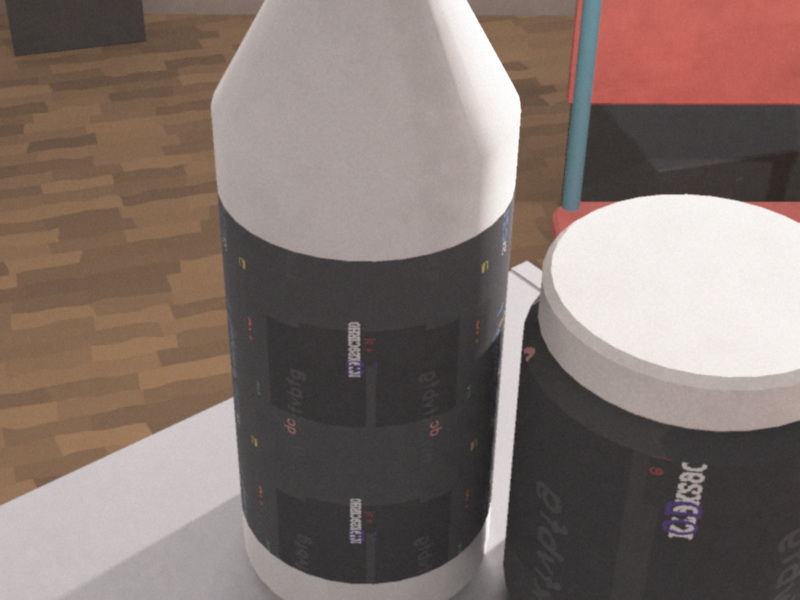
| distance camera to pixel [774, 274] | 0.31 m |
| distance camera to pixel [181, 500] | 0.39 m |
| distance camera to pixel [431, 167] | 0.28 m |
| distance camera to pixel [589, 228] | 0.32 m |
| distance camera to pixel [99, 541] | 0.38 m |
